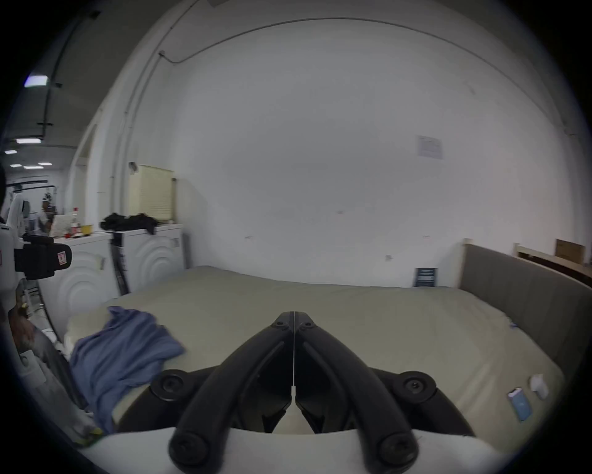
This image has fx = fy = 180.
The real-world distance between the spot at (317, 243) and the spot at (385, 241) is approximately 17.7 inches.
The spot at (304, 276) and the spot at (250, 230) sit about 20.0 inches from each other.
Straight-line distance, the spot at (257, 272) to the spot at (315, 269): 17.0 inches.
